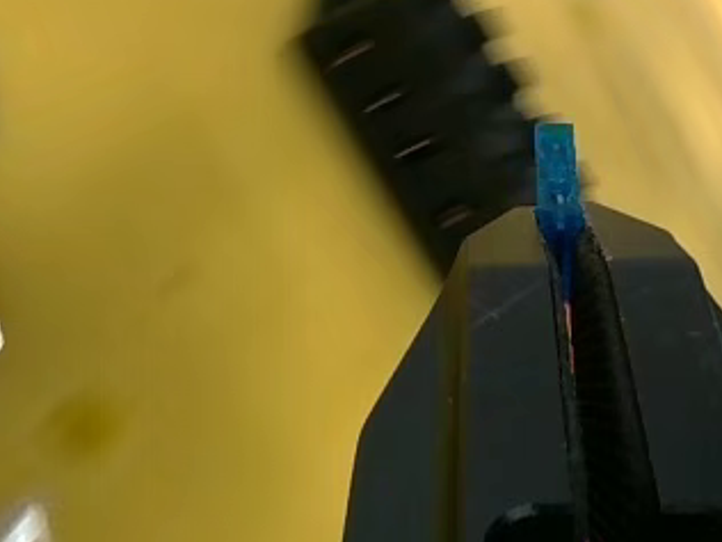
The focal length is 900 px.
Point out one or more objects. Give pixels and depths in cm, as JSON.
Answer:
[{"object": "blue fuse", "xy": [556, 161], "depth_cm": 10.0}]

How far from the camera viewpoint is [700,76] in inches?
16.80

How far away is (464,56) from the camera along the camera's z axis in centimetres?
21.7

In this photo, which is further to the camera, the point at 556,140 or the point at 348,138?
the point at 348,138

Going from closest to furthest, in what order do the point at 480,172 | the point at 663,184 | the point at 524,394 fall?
the point at 524,394
the point at 480,172
the point at 663,184

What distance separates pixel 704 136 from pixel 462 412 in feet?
1.228

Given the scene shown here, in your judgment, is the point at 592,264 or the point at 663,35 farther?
the point at 663,35

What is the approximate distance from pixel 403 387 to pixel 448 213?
15.0 cm

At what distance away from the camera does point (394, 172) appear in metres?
0.218

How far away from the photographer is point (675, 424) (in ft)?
0.206

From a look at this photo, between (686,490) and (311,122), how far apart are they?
174 mm

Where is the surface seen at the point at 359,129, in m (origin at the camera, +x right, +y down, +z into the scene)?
(0.000, -0.035, 0.219)

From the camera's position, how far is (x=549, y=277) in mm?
76

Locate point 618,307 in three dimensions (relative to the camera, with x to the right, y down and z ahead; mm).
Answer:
(21, 3, 72)

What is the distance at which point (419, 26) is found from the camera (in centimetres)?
21.3

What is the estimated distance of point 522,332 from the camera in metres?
0.070

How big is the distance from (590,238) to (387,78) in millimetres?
136

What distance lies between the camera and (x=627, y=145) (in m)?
0.336
